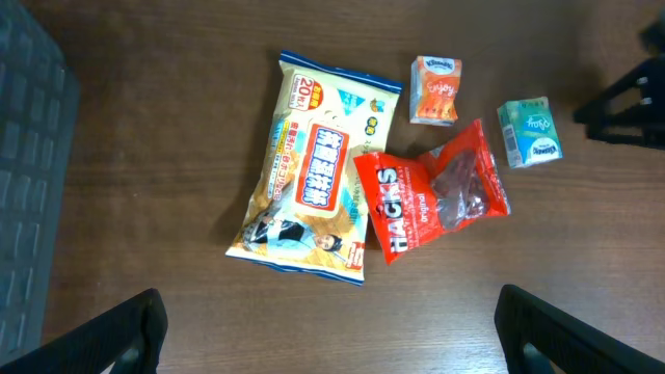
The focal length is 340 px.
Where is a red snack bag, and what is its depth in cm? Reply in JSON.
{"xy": [432, 192], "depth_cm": 34.7}
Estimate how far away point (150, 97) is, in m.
0.36
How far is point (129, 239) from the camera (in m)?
0.34
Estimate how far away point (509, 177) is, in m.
0.40
